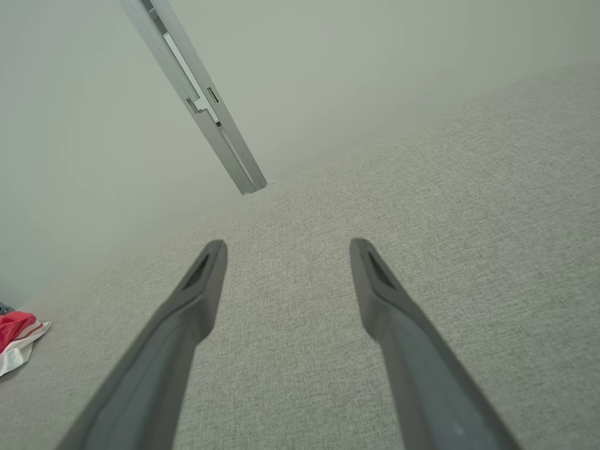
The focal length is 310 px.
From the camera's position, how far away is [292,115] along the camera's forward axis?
2.284 feet

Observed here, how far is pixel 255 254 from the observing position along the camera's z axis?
1.061ft

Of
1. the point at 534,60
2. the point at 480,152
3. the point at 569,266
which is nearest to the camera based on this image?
the point at 569,266

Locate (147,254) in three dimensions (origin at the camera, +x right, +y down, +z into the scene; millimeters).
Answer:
(-228, 44, 443)

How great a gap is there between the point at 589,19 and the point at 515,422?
851 mm

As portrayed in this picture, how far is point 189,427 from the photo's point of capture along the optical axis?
207 millimetres

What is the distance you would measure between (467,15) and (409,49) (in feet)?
0.39

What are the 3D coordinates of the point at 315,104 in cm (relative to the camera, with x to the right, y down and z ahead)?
(3.3, -26.8, 68.6)

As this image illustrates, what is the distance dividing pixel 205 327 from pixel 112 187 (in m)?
0.83

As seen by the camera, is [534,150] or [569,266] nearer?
[569,266]

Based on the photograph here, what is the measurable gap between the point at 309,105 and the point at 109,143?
1.577 ft

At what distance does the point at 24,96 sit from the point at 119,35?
0.890 feet

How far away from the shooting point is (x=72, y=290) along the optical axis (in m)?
0.46

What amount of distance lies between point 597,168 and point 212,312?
0.30 meters

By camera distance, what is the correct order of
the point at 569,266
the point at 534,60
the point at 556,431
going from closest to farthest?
the point at 556,431 < the point at 569,266 < the point at 534,60

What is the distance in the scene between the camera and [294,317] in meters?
0.24

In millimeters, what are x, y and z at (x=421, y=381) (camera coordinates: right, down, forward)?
(25, 32, 65)

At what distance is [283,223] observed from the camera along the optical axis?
350 mm

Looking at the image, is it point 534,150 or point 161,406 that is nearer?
point 161,406

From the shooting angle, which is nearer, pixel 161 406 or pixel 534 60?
pixel 161 406

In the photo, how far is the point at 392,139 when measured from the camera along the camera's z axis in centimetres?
42.8

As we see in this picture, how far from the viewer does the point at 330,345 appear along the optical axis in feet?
0.70

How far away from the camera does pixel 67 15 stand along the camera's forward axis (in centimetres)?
55.1
